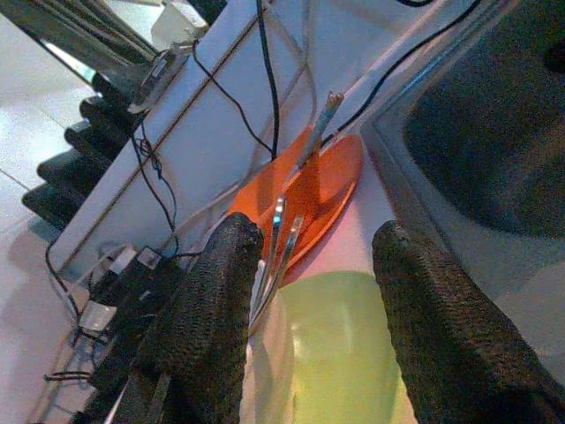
distance from camera to the spot at pixel x=129, y=312 ... 57.4 centimetres
the green plate at pixel x=340, y=345 camera depth ... 20.1 centimetres
range the spot at pixel x=500, y=155 to the green plate at pixel x=340, y=345 ... 34.5 centimetres
Distance (the spot at pixel x=82, y=203, the spot at pixel x=129, y=312) ... 23.8 centimetres
the spot at pixel x=158, y=105 behind the spot at pixel x=335, y=354 (depth) ... 32.2 centimetres
camera range to the spot at pixel x=387, y=283 ... 8.9 centimetres
estimated depth of the spot at pixel x=88, y=331 ... 56.0 centimetres
the spot at pixel x=82, y=203 camera depth ... 66.6 centimetres
